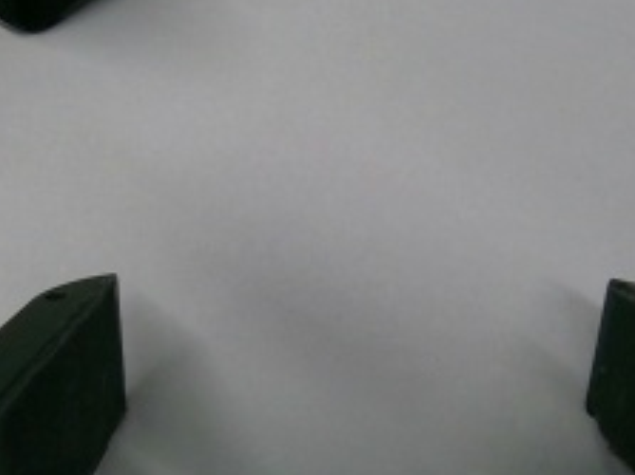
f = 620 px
measured depth of the surface at column 21, row 69 (inches): 5.5
measured depth of the surface at column 155, row 436 (inches): 3.8
measured depth of the surface at column 345, row 254 (inches): 4.6
measured depth of the surface at column 266, row 413 (inches): 3.9
measured depth of the surface at column 95, row 246 (inches): 4.5
measured depth of the surface at column 434, row 92 (inches): 5.4
Distance (the surface at column 21, row 69, the surface at column 266, row 413) (inches): 3.8
